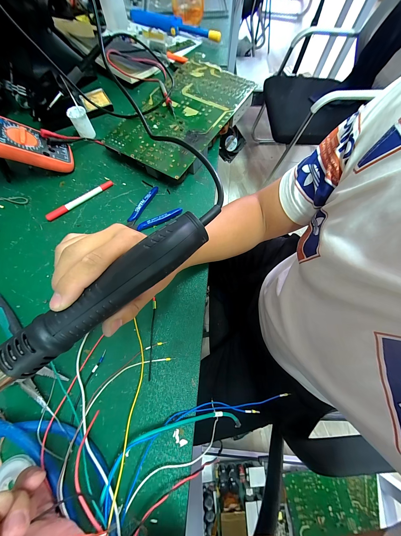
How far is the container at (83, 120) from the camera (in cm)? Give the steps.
Edge pixels: (73, 106), (90, 139)
Real size across the line of sight ≈ 8.1 cm
Size in pixels = √((90 - 73)² + (139 - 106)²) = 37 px
Focal length ≈ 200 px
Depth = focal length × real size / size in pixels = 200 × 8.1 / 37 = 43.8 cm
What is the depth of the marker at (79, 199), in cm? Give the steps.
Edge pixels: (46, 219), (112, 182)
Real size across the line of sight ≈ 14.9 cm
Size in pixels = √((112 - 46)² + (219 - 182)²) = 76 px
Depth = focal length × real size / size in pixels = 200 × 14.9 / 76 = 39.2 cm
